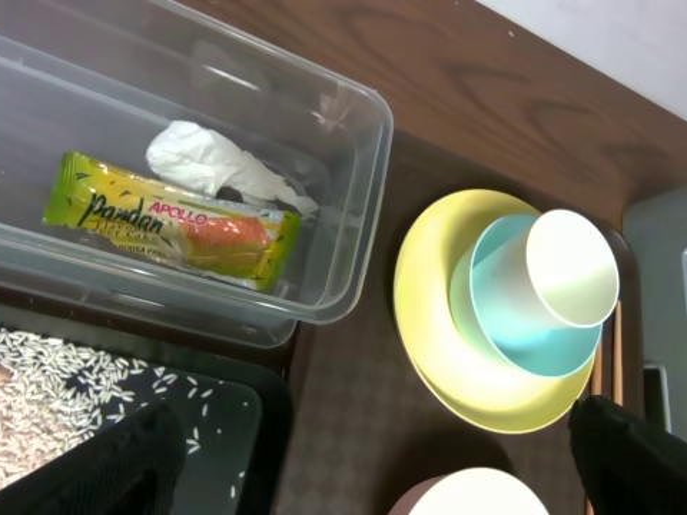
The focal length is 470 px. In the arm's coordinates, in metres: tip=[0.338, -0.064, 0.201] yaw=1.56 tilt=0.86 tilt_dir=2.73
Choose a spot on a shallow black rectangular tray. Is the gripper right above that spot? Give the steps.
Shallow black rectangular tray: at (239, 419)
Where the gripper would land: (227, 415)
Error right in the picture ≈ 0.007 m
Error up in the picture ≈ -0.002 m
Picture right, in the arm's axes = (cos(yaw), sin(yaw)) = (cos(1.56), sin(1.56)) = (0.011, 1.000)
Picture up, in the arm's axes = (-sin(yaw), cos(yaw)) = (-1.000, 0.011)
Move = error right · picture right + error up · picture up = 0.007 · (0.011, 1.000) + (-0.002) · (-1.000, 0.011) = (0.002, 0.007) m
New position = tip + move = (0.338, -0.064) + (0.002, 0.007) = (0.340, -0.057) m
Length of the move = √(0.002² + 0.007²) = 0.007 m
Lined up (within 0.02 m)? 0.007 < 0.02, so yes
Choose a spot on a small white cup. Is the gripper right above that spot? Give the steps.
Small white cup: at (571, 268)
Where the gripper would land: (227, 415)
Error right in the picture ≈ 0.196 m
Error up in the picture ≈ 0.093 m
Picture right, in the arm's axes = (cos(yaw), sin(yaw)) = (cos(1.56), sin(1.56)) = (0.011, 1.000)
Picture up, in the arm's axes = (-sin(yaw), cos(yaw)) = (-1.000, 0.011)
Move = error right · picture right + error up · picture up = 0.196 · (0.011, 1.000) + 0.093 · (-1.000, 0.011) = (-0.091, 0.197) m
New position = tip + move = (0.338, -0.064) + (-0.091, 0.197) = (0.247, 0.133) m
Length of the move = √((-0.091)² + 0.197²) = 0.217 m
Lined up (within 0.02 m)? 0.217 ≥ 0.02, so no
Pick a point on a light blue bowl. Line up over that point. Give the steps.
Light blue bowl: at (507, 322)
Where the gripper would land: (227, 415)
Error right in the picture ≈ 0.170 m
Error up in the picture ≈ 0.062 m
Picture right, in the arm's axes = (cos(yaw), sin(yaw)) = (cos(1.56), sin(1.56)) = (0.011, 1.000)
Picture up, in the arm's axes = (-sin(yaw), cos(yaw)) = (-1.000, 0.011)
Move = error right · picture right + error up · picture up = 0.170 · (0.011, 1.000) + 0.062 · (-1.000, 0.011) = (-0.060, 0.171) m
New position = tip + move = (0.338, -0.064) + (-0.060, 0.171) = (0.278, 0.107) m
Length of the move = √((-0.060)² + 0.171²) = 0.181 m
Already lined up (within 0.02 m)? 0.181 ≥ 0.02, so no
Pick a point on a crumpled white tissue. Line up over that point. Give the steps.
Crumpled white tissue: at (221, 160)
Where the gripper would land: (227, 415)
Error right in the picture ≈ -0.024 m
Error up in the picture ≈ 0.147 m
Picture right, in the arm's axes = (cos(yaw), sin(yaw)) = (cos(1.56), sin(1.56)) = (0.011, 1.000)
Picture up, in the arm's axes = (-sin(yaw), cos(yaw)) = (-1.000, 0.011)
Move = error right · picture right + error up · picture up = -0.024 · (0.011, 1.000) + 0.147 · (-1.000, 0.011) = (-0.147, -0.022) m
New position = tip + move = (0.338, -0.064) + (-0.147, -0.022) = (0.191, -0.086) m
Length of the move = √((-0.147)² + (-0.022)²) = 0.149 m
Already lined up (within 0.02 m)? 0.149 ≥ 0.02, so no
